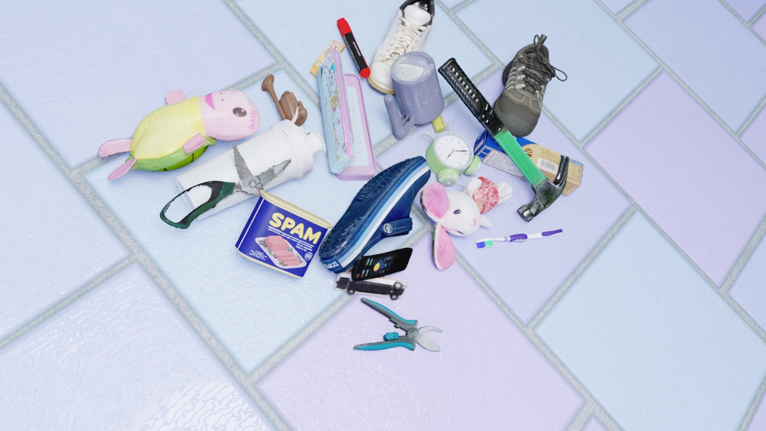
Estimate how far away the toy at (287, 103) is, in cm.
94.0
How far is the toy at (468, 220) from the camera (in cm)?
93.8
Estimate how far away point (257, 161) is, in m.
0.800
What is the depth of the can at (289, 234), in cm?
80.5
